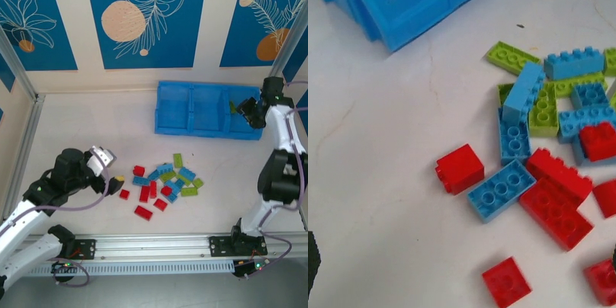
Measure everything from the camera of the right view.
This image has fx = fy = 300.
[request] Is 0.4 m more than the distance from the fingertips to the small red brick at column 602, row 283? Write 1 for yes and 0 for no.
[reply] 1
